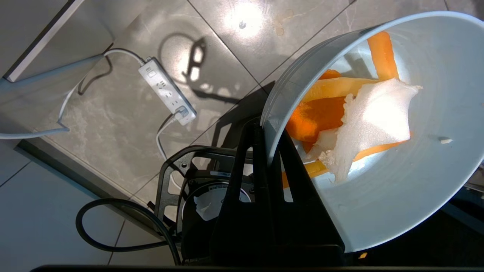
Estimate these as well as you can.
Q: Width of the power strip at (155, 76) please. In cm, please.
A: 6.1 cm
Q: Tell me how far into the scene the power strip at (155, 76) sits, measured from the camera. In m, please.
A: 0.708 m
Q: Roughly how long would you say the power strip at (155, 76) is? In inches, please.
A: 8.2 in
